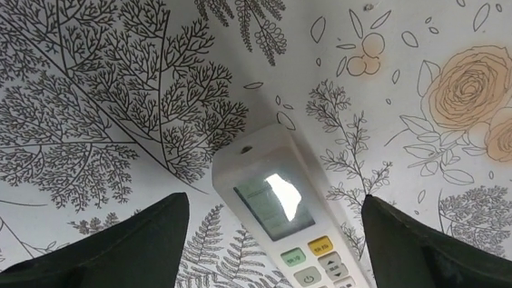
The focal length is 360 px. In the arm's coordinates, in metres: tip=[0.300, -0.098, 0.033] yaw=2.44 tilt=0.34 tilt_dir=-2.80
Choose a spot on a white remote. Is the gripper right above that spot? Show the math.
White remote: at (261, 178)
Where the gripper would land: (274, 204)
Offset right in the image ≈ -0.005 m
Offset up in the image ≈ 0.015 m
Image right, in the arm's axes = (cos(yaw), sin(yaw)) = (cos(2.44), sin(2.44)) = (-0.764, 0.645)
Image up, in the arm's axes = (-sin(yaw), cos(yaw)) = (-0.645, -0.764)
Move = offset right * image right + offset up * image up = -0.005 * (-0.764, 0.645) + 0.015 * (-0.645, -0.764) = (-0.006, -0.015) m
New position = tip + move = (0.300, -0.098) + (-0.006, -0.015) = (0.294, -0.113) m
Distance to move = sqrt((-0.006)^2 + (-0.015)^2) = 0.016 m
Lined up (within 0.02 m)? 0.016 < 0.02, so yes
